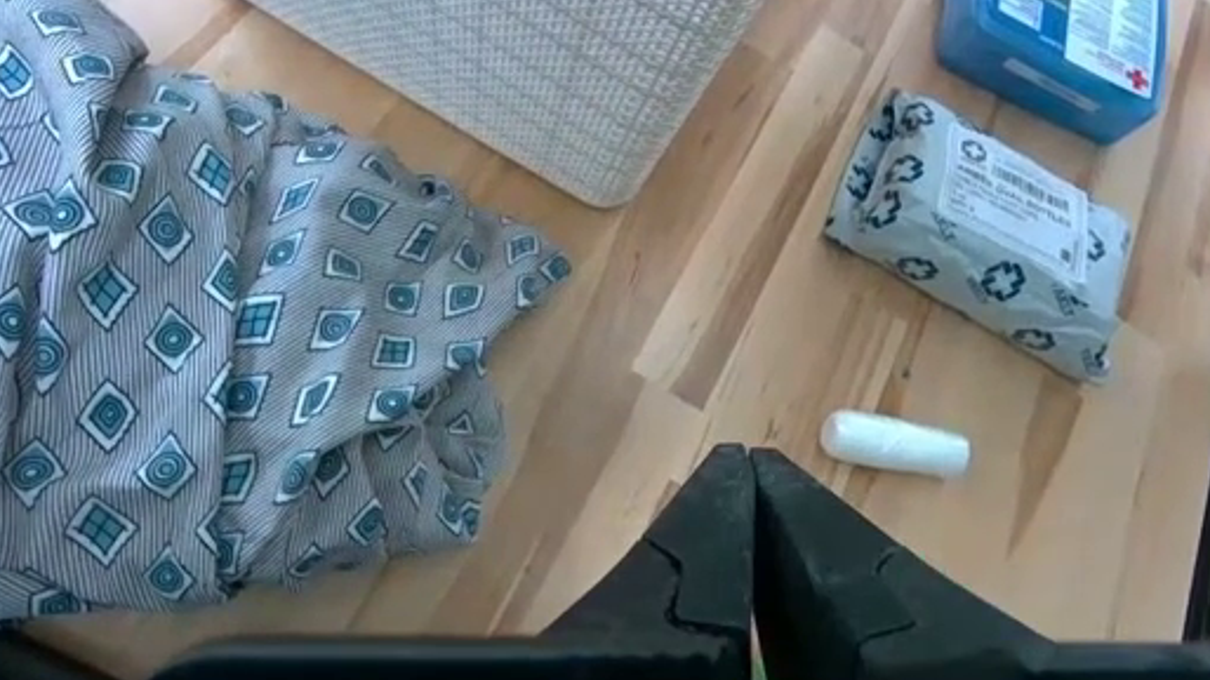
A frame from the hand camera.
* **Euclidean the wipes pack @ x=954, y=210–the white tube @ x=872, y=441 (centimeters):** 14.0
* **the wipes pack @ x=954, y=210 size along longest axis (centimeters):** 17.8
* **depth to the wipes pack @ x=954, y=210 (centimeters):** 42.7
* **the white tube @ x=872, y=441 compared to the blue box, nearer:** white tube
